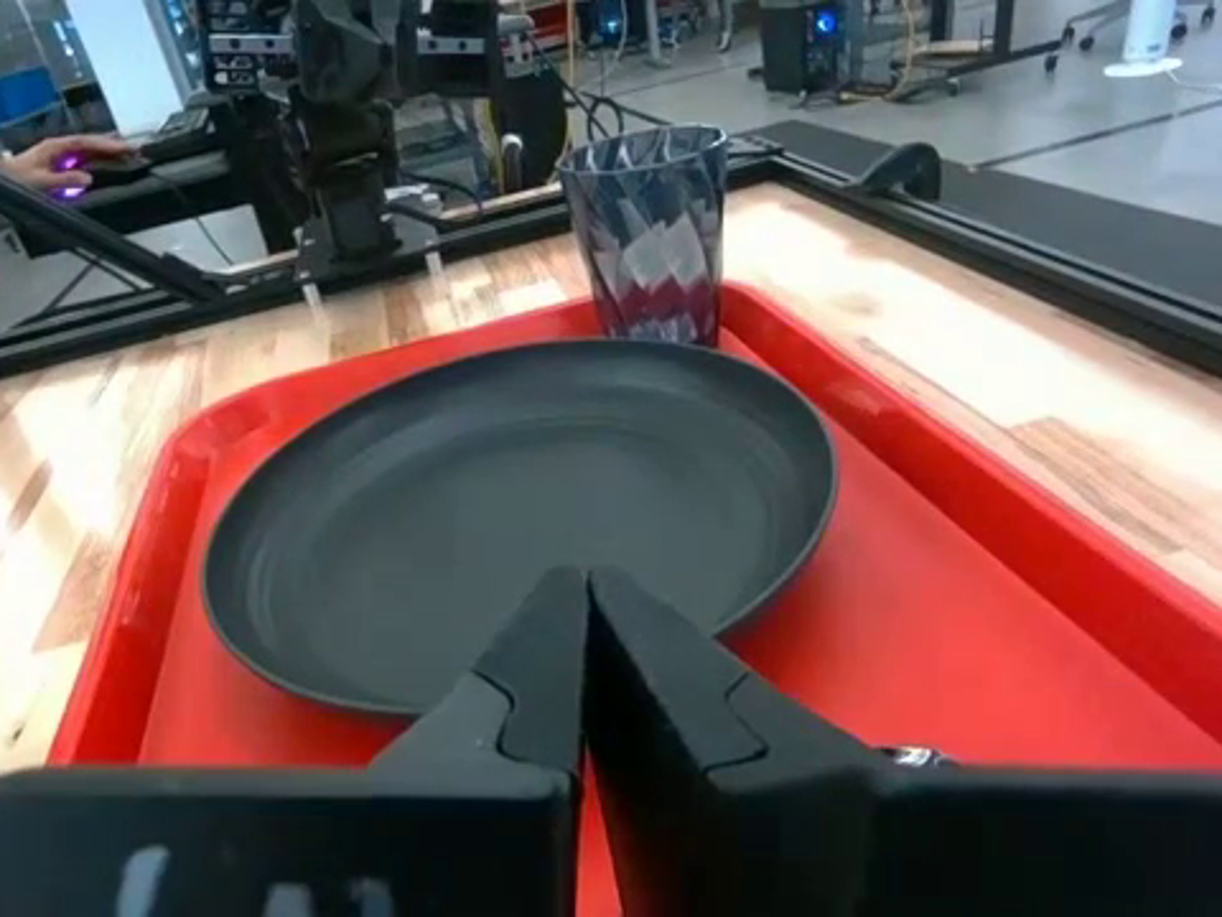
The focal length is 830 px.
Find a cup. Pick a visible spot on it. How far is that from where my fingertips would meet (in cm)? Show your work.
Where the fingertips would meet: pixel (580, 604), depth ≈ 10.9 cm
Cup: pixel (642, 179), depth ≈ 40.4 cm
Forward = object depth - fingertip depth = 40.4 - 10.9 = 29.5 cm
Right of the fingertips ≈ 5.9 cm
Down from the fingertips ≈ -15.9 cm
Total distance = √(forward² + right² + down²) = √(29.5² + 5.9² + (-15.9)²) = 34.0 cm
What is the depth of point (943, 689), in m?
0.246
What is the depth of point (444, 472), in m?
0.412
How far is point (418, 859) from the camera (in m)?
0.034
